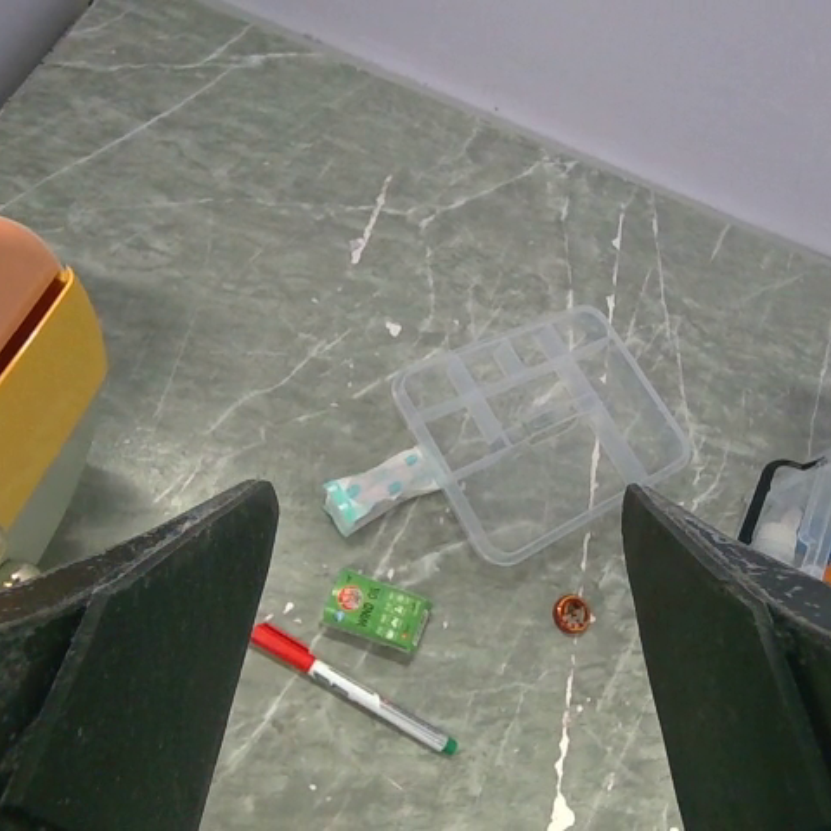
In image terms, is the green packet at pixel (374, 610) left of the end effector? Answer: Yes
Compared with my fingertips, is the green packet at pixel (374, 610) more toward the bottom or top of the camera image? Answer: Bottom
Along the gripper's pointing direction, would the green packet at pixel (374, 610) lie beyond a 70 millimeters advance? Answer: Yes
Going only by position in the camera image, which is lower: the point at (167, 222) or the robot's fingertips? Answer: The robot's fingertips
